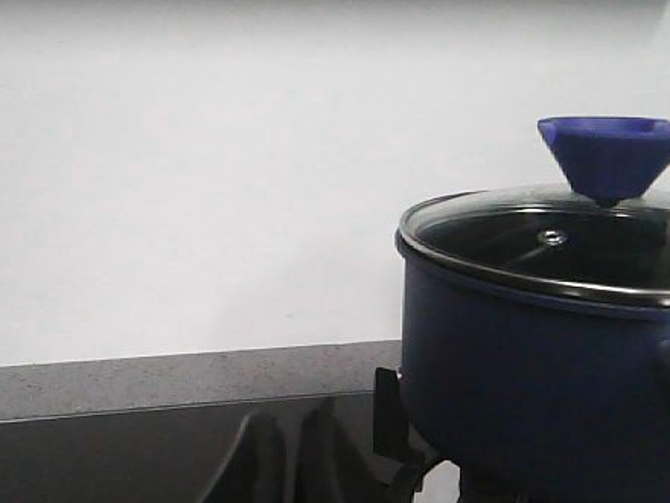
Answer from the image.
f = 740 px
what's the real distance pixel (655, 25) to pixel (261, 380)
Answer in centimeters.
40.8 cm
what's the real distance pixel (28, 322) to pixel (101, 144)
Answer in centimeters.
14.3 cm
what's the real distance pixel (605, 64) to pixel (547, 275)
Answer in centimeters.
39.2 cm
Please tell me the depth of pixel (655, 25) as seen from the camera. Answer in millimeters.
599 mm
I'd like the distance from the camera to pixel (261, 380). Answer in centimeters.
52.8 cm
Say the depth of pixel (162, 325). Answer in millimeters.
567 mm
